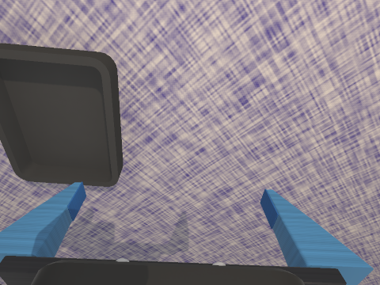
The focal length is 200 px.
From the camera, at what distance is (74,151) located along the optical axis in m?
0.223

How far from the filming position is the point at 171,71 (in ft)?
0.611

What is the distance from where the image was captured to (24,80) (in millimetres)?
178

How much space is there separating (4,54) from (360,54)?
29.3 cm

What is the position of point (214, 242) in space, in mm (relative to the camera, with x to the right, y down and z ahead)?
(37, 162, 333)

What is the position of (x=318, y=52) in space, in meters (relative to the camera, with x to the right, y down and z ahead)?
(0.110, -0.077, 0.187)

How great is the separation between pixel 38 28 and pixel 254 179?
0.270 meters

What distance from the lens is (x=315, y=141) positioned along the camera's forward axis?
0.238 metres

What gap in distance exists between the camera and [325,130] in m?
0.231

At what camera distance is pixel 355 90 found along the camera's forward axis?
20.9 cm

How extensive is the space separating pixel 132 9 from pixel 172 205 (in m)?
0.230

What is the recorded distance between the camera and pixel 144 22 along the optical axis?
16.5 centimetres

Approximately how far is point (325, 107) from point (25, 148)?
1.048ft

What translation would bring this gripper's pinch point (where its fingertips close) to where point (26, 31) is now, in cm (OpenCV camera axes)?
(-12.7, -12.2, 4.0)

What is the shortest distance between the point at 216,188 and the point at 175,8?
0.202 metres

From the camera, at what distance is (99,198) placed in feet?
0.879

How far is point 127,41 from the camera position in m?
0.171

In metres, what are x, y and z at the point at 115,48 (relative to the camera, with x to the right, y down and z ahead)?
(-0.066, -0.081, 0.173)

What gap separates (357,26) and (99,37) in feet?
0.697
